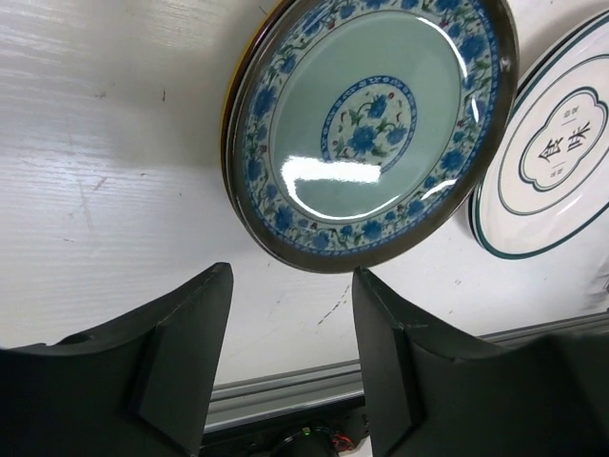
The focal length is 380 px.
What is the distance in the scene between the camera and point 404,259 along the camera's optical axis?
281 mm

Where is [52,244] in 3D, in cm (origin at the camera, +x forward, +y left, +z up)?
(17.3, 11.8, -0.6)

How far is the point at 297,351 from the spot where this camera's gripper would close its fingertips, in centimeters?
16.4

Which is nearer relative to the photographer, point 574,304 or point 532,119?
point 532,119

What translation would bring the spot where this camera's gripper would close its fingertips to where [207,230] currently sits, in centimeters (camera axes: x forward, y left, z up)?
(5.3, 4.6, 1.7)

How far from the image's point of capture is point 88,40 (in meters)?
0.137

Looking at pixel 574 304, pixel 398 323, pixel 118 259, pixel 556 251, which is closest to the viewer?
pixel 398 323

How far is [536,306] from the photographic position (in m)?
0.423

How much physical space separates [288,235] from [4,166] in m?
0.123

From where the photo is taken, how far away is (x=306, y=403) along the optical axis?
13.59 inches

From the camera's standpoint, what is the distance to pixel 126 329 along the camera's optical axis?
0.082 meters

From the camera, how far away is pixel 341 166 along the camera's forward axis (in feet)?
0.609

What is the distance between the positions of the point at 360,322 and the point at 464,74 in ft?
0.430

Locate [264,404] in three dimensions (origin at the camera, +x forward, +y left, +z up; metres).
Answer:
(0.319, 0.035, -0.148)

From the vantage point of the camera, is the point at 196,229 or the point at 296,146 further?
the point at 196,229

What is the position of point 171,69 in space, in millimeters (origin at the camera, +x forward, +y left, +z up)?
(153, 55, 67)

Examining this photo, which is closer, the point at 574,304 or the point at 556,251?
the point at 556,251

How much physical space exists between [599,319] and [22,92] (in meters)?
0.687

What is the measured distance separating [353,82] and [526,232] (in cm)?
21.9

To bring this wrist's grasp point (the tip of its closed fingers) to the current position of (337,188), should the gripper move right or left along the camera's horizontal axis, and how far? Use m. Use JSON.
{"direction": "right", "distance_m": 0.023}

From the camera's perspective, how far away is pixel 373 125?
179 millimetres

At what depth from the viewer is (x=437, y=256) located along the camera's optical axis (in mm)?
296

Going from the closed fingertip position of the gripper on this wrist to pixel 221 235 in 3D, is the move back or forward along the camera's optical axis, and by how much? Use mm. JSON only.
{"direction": "forward", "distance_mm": 57}

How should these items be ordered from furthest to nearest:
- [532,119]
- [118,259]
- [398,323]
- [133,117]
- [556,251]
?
[556,251], [532,119], [118,259], [133,117], [398,323]

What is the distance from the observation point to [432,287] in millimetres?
317

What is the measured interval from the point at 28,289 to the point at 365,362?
0.168 metres

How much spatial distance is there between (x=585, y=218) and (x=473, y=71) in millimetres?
215
